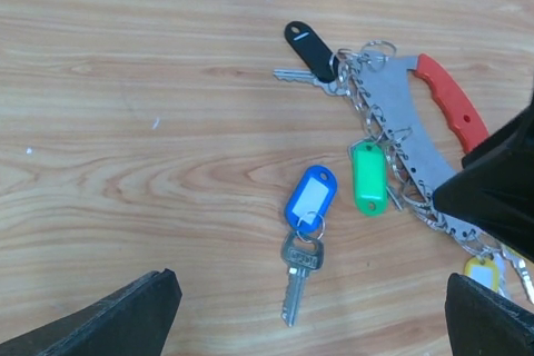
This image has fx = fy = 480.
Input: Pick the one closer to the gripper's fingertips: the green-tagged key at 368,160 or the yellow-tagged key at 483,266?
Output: green-tagged key
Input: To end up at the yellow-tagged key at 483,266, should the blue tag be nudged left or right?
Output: right
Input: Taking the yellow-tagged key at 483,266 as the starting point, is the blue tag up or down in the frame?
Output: up
